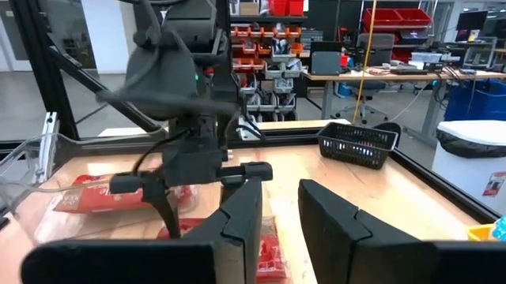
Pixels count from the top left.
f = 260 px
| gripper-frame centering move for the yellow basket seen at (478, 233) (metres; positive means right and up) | (0.241, -0.138) |
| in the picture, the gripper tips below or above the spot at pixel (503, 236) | above |
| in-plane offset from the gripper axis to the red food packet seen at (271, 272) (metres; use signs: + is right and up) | (0.008, -0.174) |
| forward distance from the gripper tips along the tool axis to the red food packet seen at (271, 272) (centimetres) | 11.4 |
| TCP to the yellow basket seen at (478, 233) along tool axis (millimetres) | 134 |
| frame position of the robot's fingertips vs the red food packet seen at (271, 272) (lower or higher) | higher |
